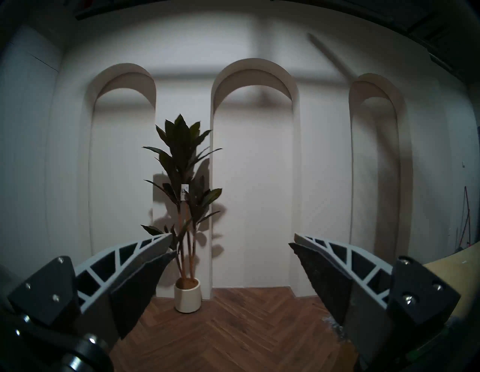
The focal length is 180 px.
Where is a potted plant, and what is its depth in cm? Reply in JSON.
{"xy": [185, 190], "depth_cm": 137.7}
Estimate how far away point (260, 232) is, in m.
1.765
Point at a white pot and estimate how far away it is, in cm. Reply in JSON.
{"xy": [187, 298], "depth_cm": 134.3}
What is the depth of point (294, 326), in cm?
118.6
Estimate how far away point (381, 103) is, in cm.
179.1
